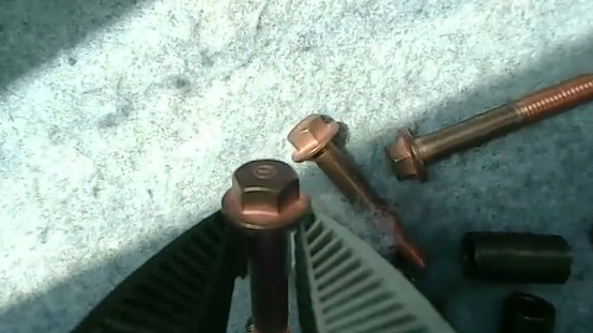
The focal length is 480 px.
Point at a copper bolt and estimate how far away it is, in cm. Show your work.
Location: (409, 154)
Endpoints: (390, 161), (586, 102)
Apparent span = √((586 − 390)² + (161 − 102)²) = 205 px
Physical span ≈ 7.1 cm
Distance = focal length × physical span ÷ apparent span = 480 × 7.1 ÷ 205 = 16.6 cm
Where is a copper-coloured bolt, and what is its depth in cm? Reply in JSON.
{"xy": [312, 135], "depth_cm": 16.8}
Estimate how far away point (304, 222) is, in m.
0.12
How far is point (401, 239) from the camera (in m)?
0.18
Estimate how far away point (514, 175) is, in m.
0.18
